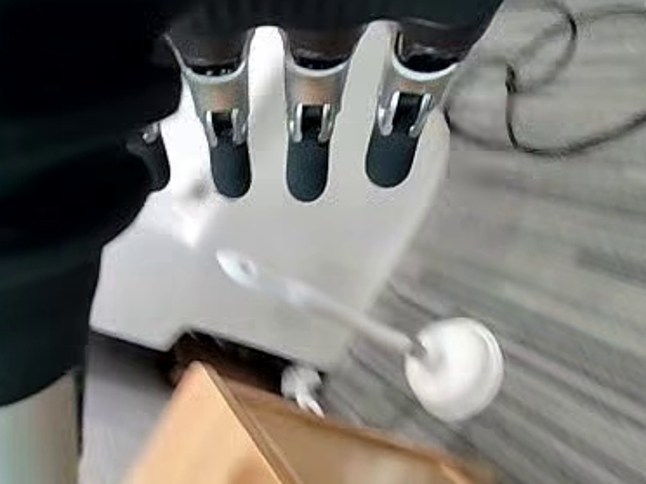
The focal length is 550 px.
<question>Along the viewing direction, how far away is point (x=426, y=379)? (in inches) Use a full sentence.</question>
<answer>Point (x=426, y=379) appears at a camera distance of 30.5 inches.</answer>
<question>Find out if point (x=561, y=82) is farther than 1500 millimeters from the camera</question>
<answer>No.</answer>
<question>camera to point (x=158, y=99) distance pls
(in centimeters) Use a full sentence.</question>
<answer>The range from the camera to point (x=158, y=99) is 6.3 centimeters.</answer>
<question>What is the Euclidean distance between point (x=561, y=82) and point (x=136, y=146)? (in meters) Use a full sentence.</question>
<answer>Measured point to point, point (x=561, y=82) and point (x=136, y=146) are 0.797 meters apart.</answer>
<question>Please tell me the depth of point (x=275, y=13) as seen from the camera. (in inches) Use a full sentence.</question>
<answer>From the lens, point (x=275, y=13) is about 3.3 inches away.</answer>
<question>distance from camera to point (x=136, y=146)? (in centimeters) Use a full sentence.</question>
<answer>In this image, the depth of point (x=136, y=146) is roughly 13.6 centimeters.</answer>
